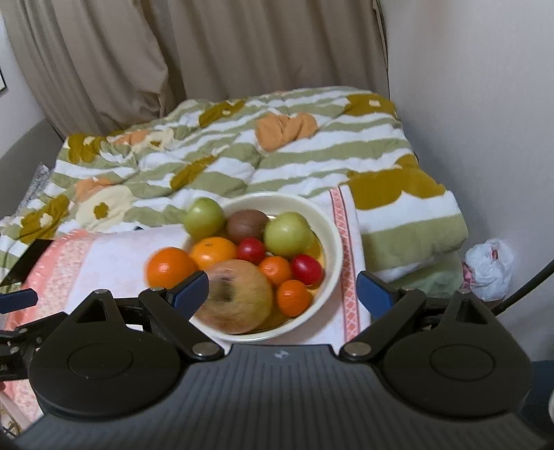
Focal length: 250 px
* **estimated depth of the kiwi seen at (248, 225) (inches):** 11.9
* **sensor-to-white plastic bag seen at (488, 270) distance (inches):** 18.1
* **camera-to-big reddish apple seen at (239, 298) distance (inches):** 8.3
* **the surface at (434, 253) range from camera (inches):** 16.3
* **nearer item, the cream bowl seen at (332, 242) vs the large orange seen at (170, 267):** large orange
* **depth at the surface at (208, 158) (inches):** 33.2
